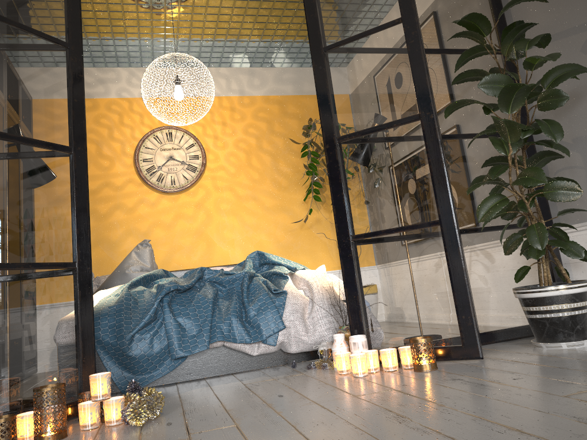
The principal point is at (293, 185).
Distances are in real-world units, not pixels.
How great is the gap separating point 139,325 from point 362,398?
137 centimetres

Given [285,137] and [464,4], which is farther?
[285,137]

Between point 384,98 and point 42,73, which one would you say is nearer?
point 42,73

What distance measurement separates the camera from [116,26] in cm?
462

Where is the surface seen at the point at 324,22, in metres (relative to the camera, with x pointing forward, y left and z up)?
(2.98, -0.18, 0.96)

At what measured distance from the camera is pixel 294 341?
294 centimetres

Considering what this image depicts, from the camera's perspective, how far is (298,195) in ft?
18.3

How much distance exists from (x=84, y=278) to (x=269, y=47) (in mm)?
3646

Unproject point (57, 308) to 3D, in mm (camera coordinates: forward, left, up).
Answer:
(2208, 1029, -536)

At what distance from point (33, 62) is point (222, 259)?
3167 mm

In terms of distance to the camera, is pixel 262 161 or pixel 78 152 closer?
pixel 78 152

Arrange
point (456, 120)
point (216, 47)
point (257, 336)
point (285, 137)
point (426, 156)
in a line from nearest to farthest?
point (426, 156), point (257, 336), point (456, 120), point (216, 47), point (285, 137)

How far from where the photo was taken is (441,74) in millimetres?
3177

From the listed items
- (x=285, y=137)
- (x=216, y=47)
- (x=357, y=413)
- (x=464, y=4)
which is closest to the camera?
(x=357, y=413)

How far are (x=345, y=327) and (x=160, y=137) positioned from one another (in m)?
3.25

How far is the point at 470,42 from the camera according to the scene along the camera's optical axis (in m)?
3.29

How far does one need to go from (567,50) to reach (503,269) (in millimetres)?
1322

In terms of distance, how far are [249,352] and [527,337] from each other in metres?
1.59

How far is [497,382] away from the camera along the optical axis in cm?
186

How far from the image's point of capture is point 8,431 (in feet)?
6.30

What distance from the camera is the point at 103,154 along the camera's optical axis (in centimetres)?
514

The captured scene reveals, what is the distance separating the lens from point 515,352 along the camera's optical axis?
2462 mm

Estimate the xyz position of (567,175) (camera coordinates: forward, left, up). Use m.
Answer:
(2.98, -1.61, 0.06)
